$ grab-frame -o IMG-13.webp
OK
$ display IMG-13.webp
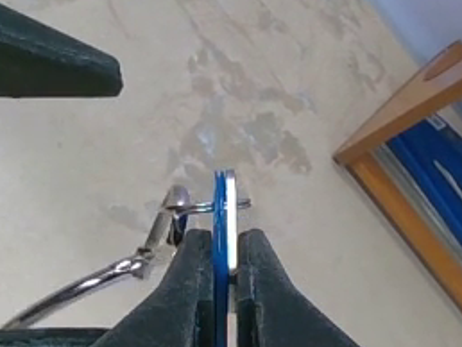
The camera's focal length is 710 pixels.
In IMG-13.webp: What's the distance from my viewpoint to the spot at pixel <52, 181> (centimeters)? around 44.7 cm
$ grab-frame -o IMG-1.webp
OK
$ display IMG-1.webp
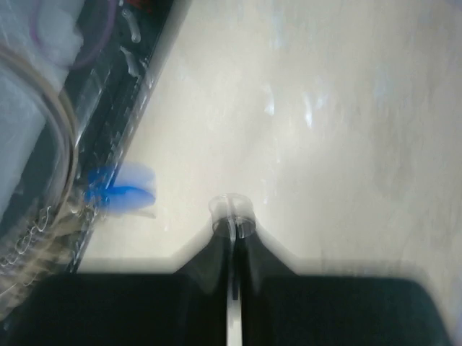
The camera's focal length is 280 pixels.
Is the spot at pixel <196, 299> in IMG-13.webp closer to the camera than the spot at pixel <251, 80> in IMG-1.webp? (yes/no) yes
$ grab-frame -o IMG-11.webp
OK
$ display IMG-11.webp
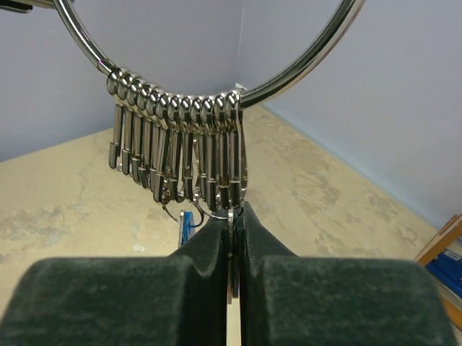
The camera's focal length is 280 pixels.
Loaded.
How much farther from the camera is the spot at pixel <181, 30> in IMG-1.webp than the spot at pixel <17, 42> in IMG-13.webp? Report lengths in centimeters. 29.0 cm
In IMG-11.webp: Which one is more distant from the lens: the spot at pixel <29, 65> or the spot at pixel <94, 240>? the spot at pixel <29, 65>
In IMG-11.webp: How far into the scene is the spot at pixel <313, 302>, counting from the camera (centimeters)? around 3.1 cm
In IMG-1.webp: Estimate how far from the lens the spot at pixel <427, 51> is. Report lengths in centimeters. around 52.3 cm
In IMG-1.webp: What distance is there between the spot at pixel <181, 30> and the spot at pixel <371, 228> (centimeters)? around 47.6 cm
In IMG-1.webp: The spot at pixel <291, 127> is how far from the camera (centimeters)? around 47.7 cm
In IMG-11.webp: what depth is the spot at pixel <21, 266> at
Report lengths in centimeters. around 40.1 cm
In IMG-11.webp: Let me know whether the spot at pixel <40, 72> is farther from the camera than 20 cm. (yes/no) yes
